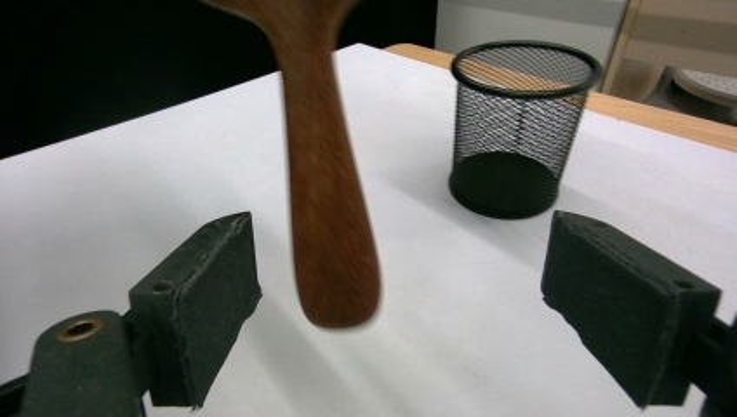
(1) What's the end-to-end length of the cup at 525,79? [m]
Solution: 0.124
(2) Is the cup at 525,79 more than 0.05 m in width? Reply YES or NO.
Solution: YES
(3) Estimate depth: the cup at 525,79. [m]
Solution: 0.264
